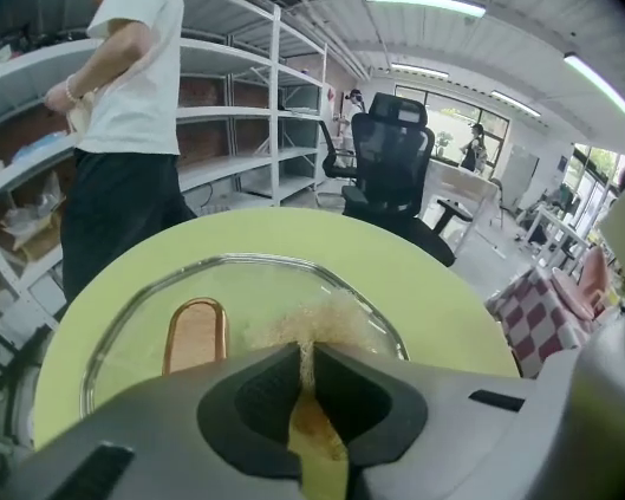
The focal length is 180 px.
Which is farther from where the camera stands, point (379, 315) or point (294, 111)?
point (294, 111)

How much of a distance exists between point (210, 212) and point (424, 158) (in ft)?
4.583

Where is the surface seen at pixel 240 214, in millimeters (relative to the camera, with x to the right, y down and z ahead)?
(-143, -72, 337)

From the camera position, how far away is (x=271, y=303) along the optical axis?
7.28 inches

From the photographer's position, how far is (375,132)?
88.9 cm

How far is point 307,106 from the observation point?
208.3 cm

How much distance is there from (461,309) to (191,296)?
0.338 metres

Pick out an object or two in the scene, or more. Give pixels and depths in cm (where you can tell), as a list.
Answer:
- handle (197, 331): 8.2 cm
- scrubber (313, 324)

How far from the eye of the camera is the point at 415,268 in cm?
25.0

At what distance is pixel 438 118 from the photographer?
12.077ft

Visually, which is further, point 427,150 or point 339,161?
point 339,161

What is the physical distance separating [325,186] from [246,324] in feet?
9.583

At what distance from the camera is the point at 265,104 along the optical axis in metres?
1.918

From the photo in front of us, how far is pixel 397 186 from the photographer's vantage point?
1.003m

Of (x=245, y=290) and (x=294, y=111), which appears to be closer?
(x=245, y=290)

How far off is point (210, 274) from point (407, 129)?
46.51 inches

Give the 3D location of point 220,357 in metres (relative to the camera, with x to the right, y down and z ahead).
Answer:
(-0.045, 0.053, 0.074)

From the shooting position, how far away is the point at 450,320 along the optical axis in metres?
0.178
